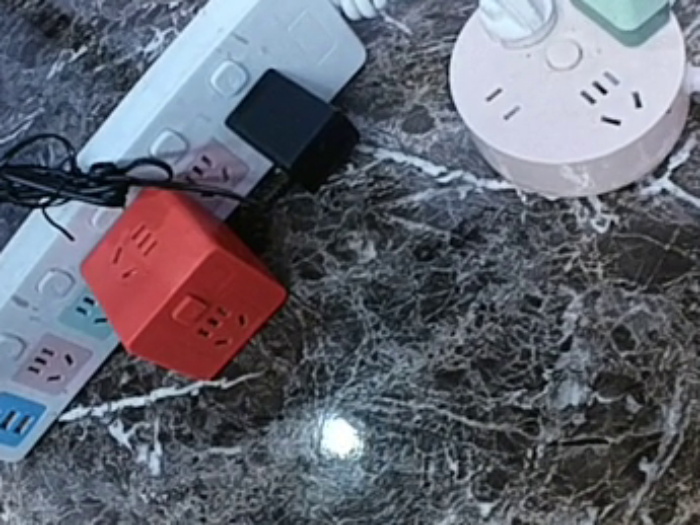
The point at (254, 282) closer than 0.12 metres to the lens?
No
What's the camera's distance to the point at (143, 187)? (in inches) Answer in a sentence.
The estimated depth of the point at (143, 187) from the camera is 11.3 inches.
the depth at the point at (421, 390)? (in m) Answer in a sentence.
Along the camera's viewing axis, the point at (421, 390) is 0.272 metres out.
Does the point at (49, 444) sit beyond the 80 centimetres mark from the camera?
No
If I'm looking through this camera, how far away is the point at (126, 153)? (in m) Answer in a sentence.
The point at (126, 153) has a depth from the camera of 0.289 metres.
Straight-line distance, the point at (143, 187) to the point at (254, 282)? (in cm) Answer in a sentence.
The segment joining the point at (143, 187) and the point at (254, 282) has a length of 6.3 centimetres.
